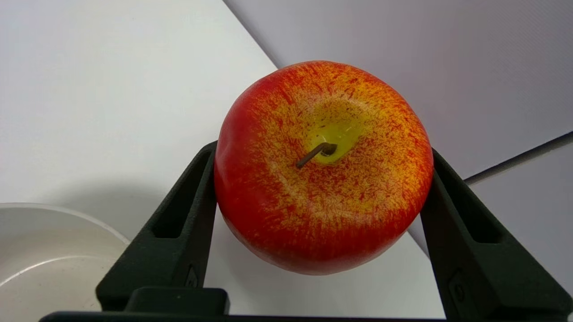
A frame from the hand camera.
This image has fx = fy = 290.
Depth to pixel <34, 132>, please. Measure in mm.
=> 184 millimetres
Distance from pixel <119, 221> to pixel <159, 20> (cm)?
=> 17.7 centimetres
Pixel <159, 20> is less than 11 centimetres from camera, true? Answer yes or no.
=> No
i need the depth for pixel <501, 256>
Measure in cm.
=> 7.6 centimetres
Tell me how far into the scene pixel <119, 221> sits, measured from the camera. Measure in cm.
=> 17.8 centimetres
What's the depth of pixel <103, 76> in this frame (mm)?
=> 215 millimetres
